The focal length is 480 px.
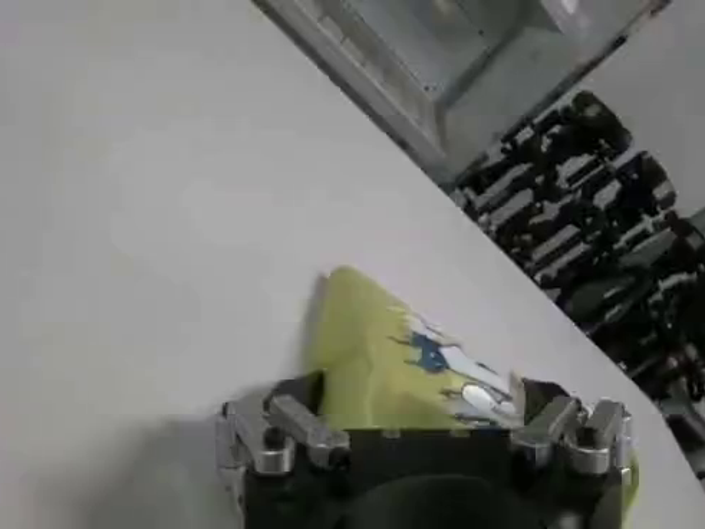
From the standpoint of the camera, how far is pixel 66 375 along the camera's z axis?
148 mm

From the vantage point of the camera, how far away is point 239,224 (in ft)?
0.832

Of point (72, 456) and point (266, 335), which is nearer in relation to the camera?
point (72, 456)

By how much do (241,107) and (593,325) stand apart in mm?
1280

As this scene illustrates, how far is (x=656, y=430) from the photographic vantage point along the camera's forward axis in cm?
69.4

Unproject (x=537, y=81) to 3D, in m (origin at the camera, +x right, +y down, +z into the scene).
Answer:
(0.360, -0.356, 0.897)

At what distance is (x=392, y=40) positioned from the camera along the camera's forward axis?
4.047 feet

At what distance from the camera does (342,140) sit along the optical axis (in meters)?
0.441

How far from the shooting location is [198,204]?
24.1 cm

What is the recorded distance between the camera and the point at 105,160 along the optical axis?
8.41 inches

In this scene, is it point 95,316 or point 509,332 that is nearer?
point 95,316

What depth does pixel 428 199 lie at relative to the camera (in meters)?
0.530

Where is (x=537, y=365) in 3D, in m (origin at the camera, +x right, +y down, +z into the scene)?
(0.187, 0.102, 0.464)

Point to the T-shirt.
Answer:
(386,358)

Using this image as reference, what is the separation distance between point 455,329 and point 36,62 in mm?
305

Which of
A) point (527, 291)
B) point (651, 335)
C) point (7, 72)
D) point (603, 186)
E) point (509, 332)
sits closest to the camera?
point (7, 72)

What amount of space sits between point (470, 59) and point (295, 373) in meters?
1.225

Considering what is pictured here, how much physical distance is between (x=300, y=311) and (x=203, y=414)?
3.36 inches
